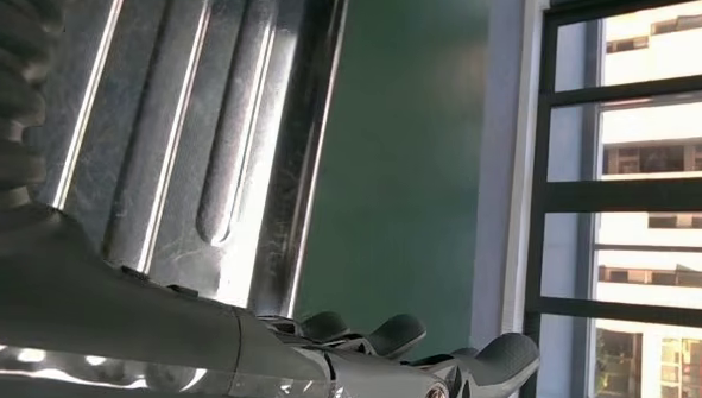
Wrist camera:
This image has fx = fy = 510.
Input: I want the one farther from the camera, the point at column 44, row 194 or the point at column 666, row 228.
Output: The point at column 666, row 228.
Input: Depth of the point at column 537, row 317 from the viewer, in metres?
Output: Around 2.99 m.
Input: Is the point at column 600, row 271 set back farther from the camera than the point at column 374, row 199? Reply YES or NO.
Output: YES.
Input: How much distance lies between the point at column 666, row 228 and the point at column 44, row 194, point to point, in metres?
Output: Around 3.11 m.
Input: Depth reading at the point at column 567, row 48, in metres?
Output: Around 3.20 m.
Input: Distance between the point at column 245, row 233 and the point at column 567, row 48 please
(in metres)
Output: Around 3.40 m.
